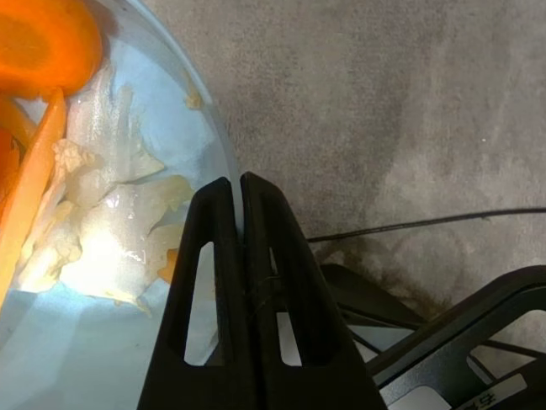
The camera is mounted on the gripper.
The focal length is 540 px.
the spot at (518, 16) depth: 67.7 cm
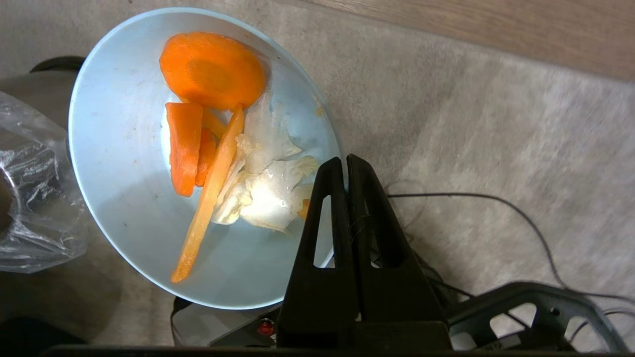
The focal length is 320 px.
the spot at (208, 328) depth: 58.9 cm
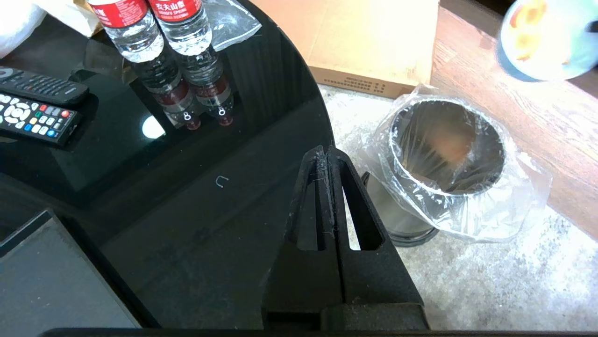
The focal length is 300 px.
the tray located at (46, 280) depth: 31.2 cm
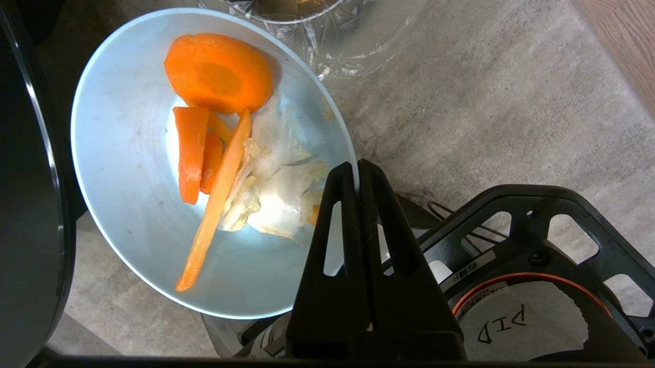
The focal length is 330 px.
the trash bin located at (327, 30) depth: 63.5 cm
